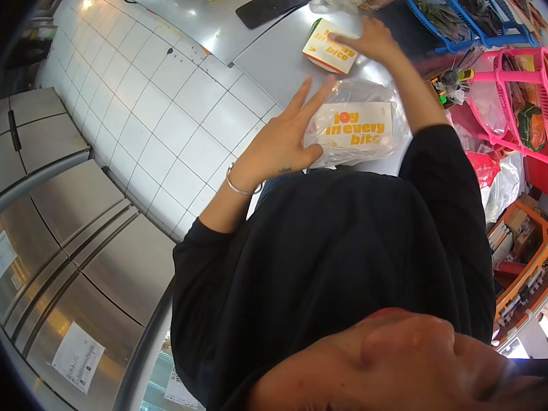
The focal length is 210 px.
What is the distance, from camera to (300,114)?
0.261m

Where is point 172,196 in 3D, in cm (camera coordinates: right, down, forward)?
(-82.6, -6.9, 156.9)

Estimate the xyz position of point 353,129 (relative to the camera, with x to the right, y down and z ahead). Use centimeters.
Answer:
(16.7, -16.5, 40.7)

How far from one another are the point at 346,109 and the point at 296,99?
6.73 inches

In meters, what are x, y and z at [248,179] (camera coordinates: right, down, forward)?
(-0.032, -0.033, 0.264)

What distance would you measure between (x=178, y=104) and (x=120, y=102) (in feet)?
2.343

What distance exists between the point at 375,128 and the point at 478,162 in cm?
37.0

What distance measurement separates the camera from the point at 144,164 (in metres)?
1.505

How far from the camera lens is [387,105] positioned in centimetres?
37.7

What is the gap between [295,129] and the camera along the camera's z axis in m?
0.258

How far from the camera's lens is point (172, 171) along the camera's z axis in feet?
4.951

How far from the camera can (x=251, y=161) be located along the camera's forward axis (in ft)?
0.854

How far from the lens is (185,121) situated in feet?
4.393

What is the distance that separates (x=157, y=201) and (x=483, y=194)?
2085mm

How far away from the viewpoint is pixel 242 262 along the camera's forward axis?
202 mm

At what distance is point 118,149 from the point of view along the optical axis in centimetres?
145.9
